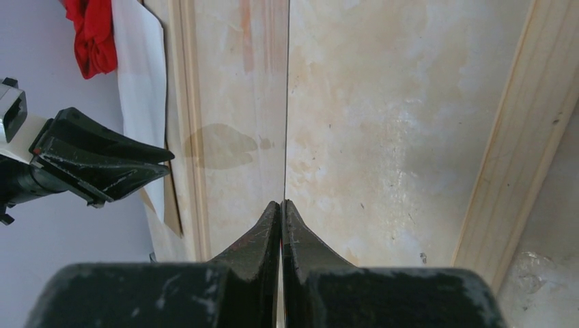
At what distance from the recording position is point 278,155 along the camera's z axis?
0.241 metres

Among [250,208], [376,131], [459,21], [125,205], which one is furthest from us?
[125,205]

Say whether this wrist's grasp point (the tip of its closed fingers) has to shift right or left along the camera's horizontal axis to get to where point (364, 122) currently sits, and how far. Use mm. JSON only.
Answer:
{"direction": "right", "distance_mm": 47}

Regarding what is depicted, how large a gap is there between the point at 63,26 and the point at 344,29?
761 millimetres

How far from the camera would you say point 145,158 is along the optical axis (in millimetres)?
361

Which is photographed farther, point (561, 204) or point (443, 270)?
point (561, 204)

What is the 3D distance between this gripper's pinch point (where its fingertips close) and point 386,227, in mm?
66

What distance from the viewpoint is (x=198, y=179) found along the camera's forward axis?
0.387 meters

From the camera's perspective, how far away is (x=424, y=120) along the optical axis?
0.141 m

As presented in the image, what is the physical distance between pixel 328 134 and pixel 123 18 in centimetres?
51.6

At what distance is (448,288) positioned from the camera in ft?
0.105

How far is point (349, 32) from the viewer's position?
16.4cm

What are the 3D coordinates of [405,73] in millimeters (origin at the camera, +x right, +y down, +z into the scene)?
(57, -45, 144)

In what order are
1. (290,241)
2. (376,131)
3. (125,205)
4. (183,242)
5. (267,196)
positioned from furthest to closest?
1. (125,205)
2. (183,242)
3. (267,196)
4. (376,131)
5. (290,241)

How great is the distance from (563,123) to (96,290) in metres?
0.139

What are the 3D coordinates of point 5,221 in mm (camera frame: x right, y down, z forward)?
(-332, 64, 341)

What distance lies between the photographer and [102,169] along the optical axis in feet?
1.072

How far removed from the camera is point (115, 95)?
28.76 inches

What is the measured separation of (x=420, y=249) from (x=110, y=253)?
2.743ft

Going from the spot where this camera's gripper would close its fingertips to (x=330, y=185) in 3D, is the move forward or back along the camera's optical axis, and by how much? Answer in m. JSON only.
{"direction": "forward", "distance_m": 0.052}

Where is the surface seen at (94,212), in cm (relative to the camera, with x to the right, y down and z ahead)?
(-48.9, 11.6, 73.2)

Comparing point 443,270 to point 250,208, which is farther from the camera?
point 250,208

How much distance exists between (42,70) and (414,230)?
813 millimetres

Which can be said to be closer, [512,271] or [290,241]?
[290,241]

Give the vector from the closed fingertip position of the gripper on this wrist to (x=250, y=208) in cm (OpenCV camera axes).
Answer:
(-3.6, 2.2, 14.9)

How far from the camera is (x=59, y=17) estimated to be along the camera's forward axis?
64.6 centimetres
